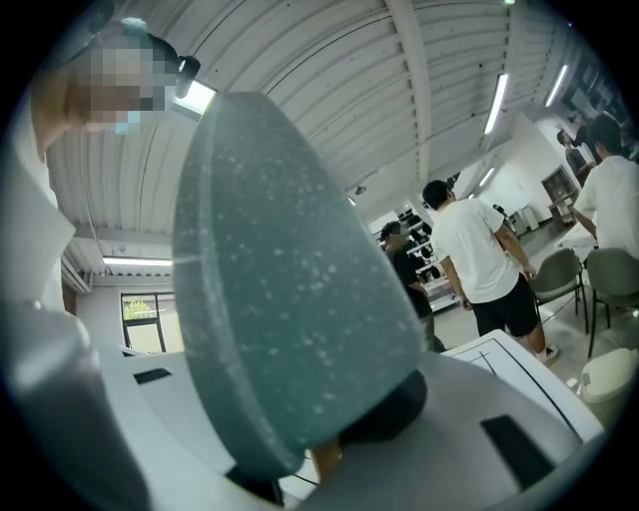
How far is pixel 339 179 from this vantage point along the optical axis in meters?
2.340

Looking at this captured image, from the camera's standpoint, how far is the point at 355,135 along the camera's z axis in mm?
1637

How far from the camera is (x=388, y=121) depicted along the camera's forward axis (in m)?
1.511

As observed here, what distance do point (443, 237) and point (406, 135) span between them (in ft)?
6.723

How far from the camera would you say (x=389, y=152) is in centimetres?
206.6

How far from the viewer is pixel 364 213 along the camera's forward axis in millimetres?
3868

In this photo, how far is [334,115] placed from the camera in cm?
132.0

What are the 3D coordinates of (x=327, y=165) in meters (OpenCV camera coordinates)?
(0.102, -1.297, 1.987)

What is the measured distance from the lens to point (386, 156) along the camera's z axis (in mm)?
2136

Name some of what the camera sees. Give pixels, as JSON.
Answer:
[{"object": "handle", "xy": [325, 461]}]

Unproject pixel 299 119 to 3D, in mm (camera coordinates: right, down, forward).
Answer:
(-231, -1431, 1262)

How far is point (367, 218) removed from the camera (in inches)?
151.85
